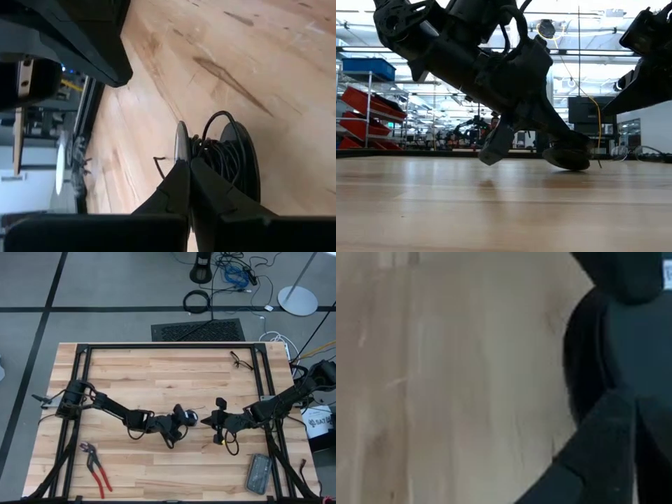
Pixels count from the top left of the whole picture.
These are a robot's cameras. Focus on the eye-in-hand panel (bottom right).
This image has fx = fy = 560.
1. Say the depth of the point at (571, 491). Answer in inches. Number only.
2.7
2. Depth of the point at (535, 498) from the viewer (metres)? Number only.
0.067
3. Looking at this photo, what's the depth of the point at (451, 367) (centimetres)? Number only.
21.4
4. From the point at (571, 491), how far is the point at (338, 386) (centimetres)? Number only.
16.3
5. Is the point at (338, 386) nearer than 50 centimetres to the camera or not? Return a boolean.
true
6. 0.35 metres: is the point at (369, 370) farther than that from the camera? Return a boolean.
false
